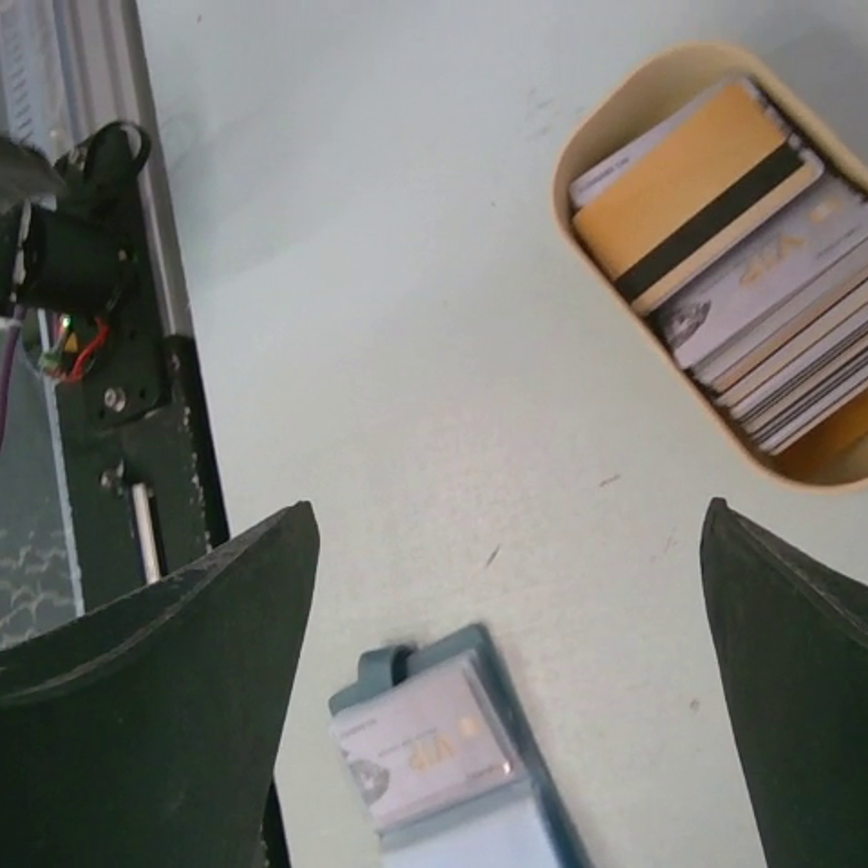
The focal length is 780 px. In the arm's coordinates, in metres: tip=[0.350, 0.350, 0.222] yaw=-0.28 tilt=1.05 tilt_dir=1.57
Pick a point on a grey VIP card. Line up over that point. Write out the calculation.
Grey VIP card: pixel (431, 754)
Spot straight below the gripper: (718, 514)
Gap right in the image ≈ -0.138 m
Gap up in the image ≈ -0.117 m
Image right, in the arm's axes = (cos(yaw), sin(yaw)) = (cos(-0.28), sin(-0.28)) = (0.961, -0.276)
Image up, in the arm's axes = (-sin(yaw), cos(yaw)) = (0.276, 0.961)
Move = gap right * image right + gap up * image up = -0.138 * (0.961, -0.276) + (-0.117) * (0.276, 0.961) = (-0.165, -0.074) m
Goal = tip + move = (0.350, 0.350) + (-0.165, -0.074) = (0.185, 0.276) m
Length of the move = sqrt((-0.165)^2 + (-0.074)^2) = 0.181 m
Lined up already (within 0.02 m)? 0.181 >= 0.02, so no
